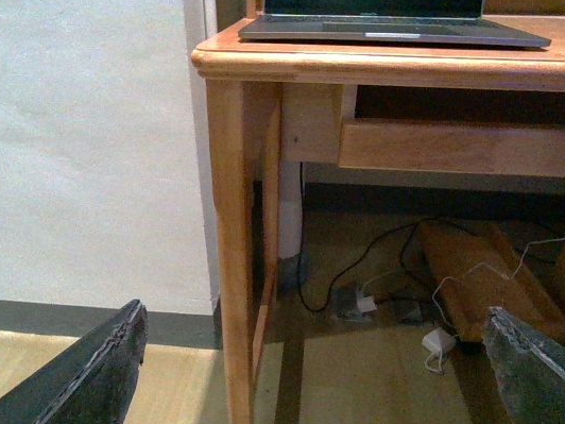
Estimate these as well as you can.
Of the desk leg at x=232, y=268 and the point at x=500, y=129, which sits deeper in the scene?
The desk leg at x=232, y=268.
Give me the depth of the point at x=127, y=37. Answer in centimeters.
Around 66.8 cm.
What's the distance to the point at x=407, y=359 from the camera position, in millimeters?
Around 968 mm.
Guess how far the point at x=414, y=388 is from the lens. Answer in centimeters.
Around 89.9 cm.
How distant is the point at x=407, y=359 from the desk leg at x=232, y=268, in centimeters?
Around 62.9 cm.
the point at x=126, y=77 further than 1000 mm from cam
No.
